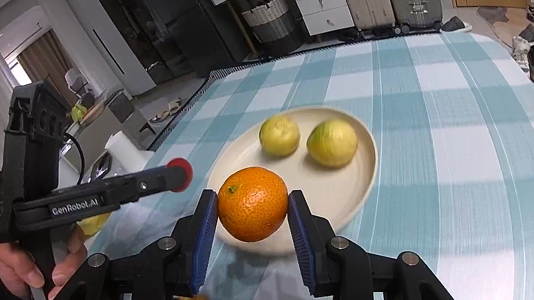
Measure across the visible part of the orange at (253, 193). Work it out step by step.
Actual size ≈ 4.0 cm
Edges: (253, 166), (253, 242)
Size in the image = 242 − 166 = 76 px
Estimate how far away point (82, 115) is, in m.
1.168
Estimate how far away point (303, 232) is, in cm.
8.6
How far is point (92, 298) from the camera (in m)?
0.047
